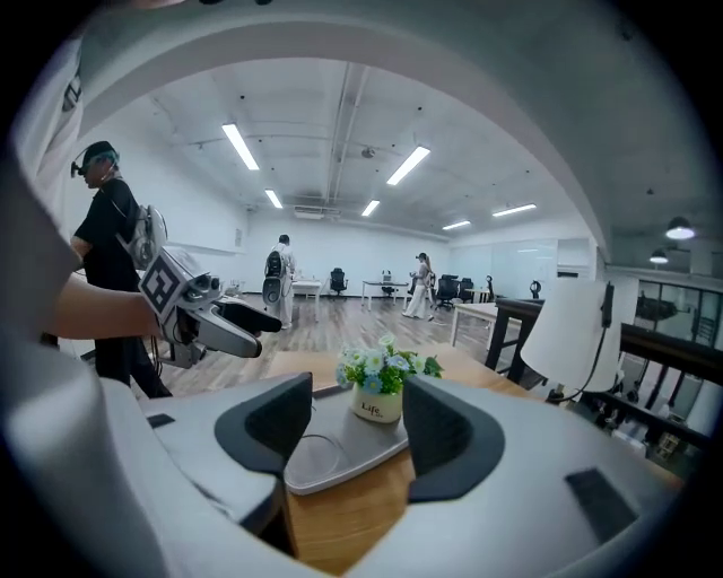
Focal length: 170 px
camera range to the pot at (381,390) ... 12.6 in.
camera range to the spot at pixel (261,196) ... 172.8 in.
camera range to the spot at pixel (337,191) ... 168.5 in.
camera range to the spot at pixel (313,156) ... 110.6 in.
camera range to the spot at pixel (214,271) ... 137.8 in.
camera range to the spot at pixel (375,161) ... 120.3 in.
